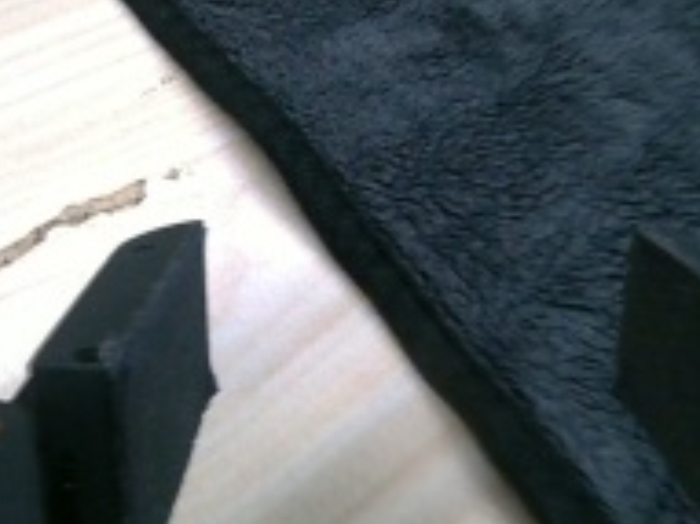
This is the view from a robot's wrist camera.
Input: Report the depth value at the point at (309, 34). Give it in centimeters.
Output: 17.9 cm
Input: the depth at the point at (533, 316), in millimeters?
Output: 149 mm
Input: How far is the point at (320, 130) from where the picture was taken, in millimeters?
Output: 165 mm
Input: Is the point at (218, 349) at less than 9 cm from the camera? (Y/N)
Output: N
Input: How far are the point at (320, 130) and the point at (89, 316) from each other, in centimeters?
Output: 9.6 cm
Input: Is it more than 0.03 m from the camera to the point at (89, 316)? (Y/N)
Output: Y
